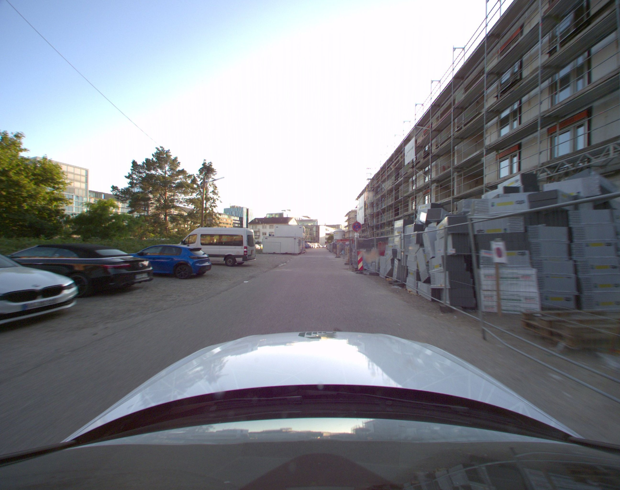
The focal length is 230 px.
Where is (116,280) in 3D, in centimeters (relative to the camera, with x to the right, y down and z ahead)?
(-563, 103, 660)

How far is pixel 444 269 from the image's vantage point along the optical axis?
18.7 ft

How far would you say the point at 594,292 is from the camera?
5472 mm

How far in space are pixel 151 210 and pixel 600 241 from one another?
166ft

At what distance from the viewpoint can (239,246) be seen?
15.7 meters

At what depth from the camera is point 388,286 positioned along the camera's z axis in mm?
8590

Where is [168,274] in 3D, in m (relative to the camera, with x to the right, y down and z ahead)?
(-6.27, 1.29, 9.95)

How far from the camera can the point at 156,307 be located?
589 cm

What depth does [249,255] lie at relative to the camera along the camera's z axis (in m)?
16.0

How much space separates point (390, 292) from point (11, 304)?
8.57 m

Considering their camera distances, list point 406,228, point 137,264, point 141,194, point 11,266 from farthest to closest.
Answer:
point 141,194
point 406,228
point 137,264
point 11,266

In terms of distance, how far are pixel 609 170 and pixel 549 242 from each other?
5.63 metres

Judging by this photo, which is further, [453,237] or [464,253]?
[464,253]

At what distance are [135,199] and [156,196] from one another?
353cm

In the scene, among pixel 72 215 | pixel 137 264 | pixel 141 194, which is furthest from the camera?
pixel 141 194

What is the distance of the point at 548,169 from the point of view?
379 inches

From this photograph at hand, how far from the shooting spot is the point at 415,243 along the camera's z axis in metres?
7.72

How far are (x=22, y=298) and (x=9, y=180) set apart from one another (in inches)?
786

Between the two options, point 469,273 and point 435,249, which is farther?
point 435,249

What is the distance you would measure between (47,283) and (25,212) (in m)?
19.9

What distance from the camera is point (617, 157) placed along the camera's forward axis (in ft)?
25.6

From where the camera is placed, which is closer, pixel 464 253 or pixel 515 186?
pixel 464 253

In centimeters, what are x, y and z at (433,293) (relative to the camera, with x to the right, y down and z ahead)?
(327, 135, 635)
